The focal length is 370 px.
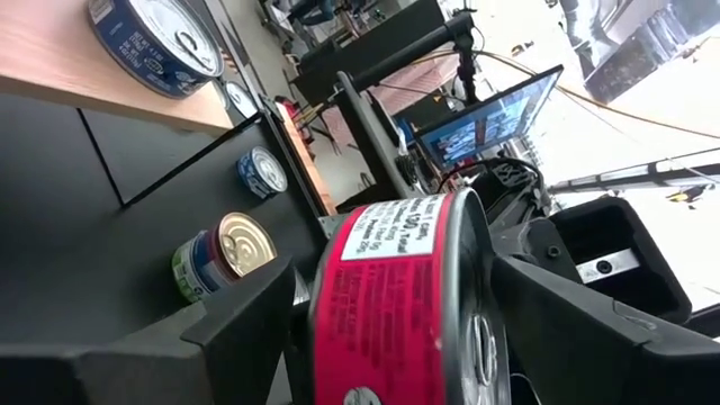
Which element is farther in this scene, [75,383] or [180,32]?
[180,32]

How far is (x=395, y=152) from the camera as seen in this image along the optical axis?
1.220 metres

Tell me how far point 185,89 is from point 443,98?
4.438 metres

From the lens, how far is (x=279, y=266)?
0.096m

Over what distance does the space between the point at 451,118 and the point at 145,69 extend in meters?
0.862

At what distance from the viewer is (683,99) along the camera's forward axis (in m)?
3.101

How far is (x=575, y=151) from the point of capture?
3765mm

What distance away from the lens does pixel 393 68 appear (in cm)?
110.1

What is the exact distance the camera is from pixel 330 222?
76.7 centimetres

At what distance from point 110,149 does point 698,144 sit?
4.273 m

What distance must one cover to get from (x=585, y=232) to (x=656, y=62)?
405.7cm

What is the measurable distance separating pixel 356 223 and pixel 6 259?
11.55 inches

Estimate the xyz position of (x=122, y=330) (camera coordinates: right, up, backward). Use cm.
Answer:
(-20.2, -10.4, -30.2)

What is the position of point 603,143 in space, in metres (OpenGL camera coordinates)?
(2.396, 0.623, -3.599)

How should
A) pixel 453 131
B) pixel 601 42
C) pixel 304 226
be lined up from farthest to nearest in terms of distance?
pixel 601 42
pixel 453 131
pixel 304 226

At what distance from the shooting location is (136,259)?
347 mm

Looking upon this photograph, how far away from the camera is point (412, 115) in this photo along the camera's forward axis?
4.598 meters

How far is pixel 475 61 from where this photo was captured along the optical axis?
114.2cm

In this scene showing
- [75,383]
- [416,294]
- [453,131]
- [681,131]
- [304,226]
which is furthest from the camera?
[681,131]

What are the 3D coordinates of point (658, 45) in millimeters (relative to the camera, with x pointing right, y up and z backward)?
(2563, 1391, -3125)

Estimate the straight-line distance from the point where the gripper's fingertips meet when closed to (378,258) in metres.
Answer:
0.020

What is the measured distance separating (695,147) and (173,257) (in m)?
4.220

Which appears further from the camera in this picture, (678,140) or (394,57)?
(678,140)

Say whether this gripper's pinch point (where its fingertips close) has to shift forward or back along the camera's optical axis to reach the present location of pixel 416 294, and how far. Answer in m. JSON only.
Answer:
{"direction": "back", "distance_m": 0.026}

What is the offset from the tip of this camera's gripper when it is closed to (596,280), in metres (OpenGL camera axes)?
(0.098, -0.016, -0.057)

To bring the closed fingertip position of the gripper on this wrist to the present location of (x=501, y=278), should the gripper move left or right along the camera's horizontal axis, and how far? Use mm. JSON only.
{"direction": "right", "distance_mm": 29}
